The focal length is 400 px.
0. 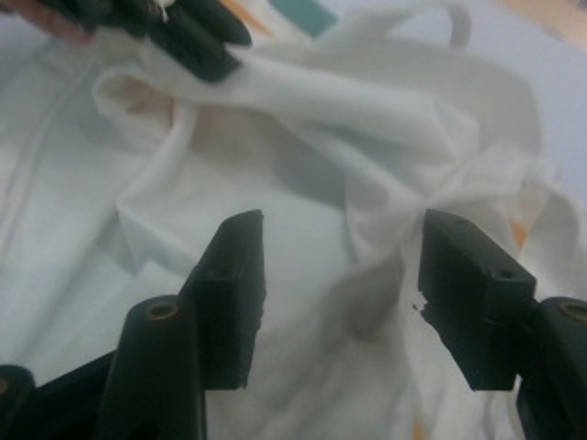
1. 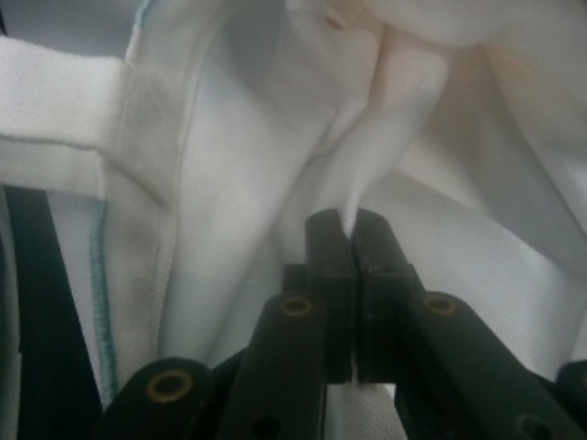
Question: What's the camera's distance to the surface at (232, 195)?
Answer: about 135 mm

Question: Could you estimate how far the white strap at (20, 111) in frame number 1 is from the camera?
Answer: about 108 mm

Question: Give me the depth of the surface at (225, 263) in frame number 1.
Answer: about 126 mm

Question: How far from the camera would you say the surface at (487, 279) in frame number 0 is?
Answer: about 70 mm

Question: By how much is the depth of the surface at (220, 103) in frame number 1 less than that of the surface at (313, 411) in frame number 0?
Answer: 36 mm

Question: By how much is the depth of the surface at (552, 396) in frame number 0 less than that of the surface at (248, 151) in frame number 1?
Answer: 83 mm

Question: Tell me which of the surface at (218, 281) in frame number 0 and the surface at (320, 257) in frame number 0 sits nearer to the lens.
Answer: the surface at (218, 281) in frame number 0

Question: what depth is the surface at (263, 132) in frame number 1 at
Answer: about 143 mm

